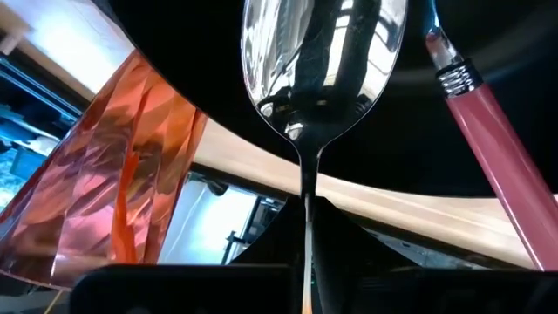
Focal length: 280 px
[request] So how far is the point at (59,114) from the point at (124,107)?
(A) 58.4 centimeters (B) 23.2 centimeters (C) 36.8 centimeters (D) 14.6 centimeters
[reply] C
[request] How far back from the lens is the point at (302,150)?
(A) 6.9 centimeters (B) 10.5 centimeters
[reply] B
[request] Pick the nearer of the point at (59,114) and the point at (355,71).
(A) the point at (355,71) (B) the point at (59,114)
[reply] A
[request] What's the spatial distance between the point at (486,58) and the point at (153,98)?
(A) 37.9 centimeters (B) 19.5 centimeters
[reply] B
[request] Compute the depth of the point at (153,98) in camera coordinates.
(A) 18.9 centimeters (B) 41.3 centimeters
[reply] A
